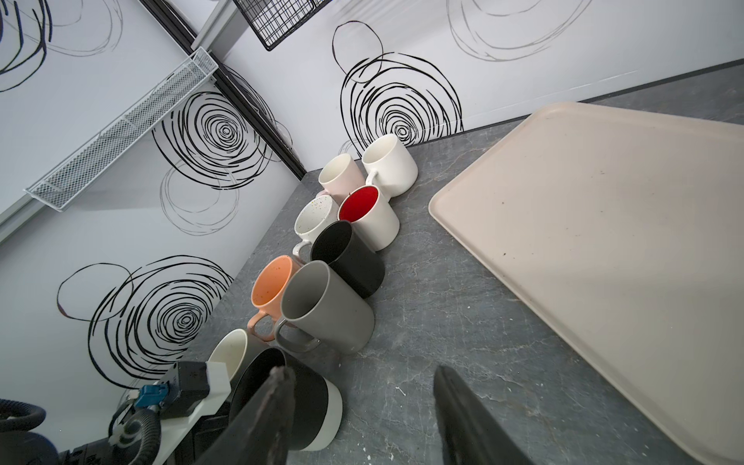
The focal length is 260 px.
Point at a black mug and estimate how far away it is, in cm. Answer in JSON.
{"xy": [362, 272], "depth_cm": 38.7}
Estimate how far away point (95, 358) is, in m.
0.57
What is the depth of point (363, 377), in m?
0.34
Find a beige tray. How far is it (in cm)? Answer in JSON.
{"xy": [598, 209], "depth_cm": 29.8}
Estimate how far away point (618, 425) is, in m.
0.20
